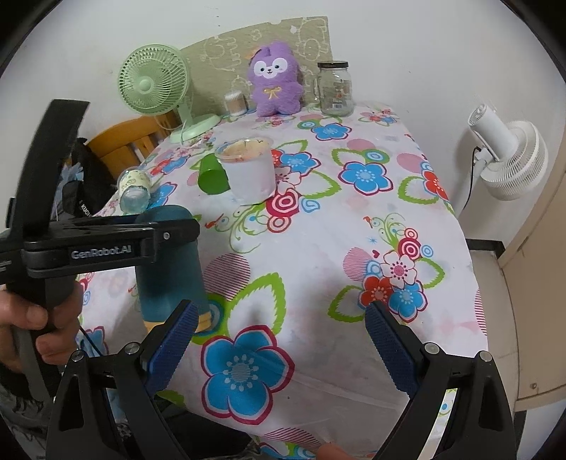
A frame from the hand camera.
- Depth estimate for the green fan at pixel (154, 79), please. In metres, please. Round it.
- 0.35 metres.
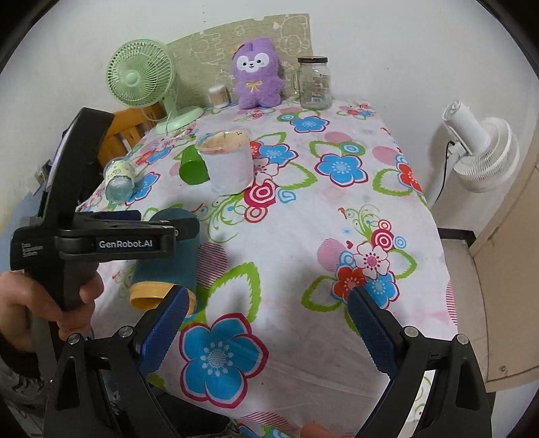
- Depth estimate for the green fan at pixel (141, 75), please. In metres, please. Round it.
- 0.34 metres.
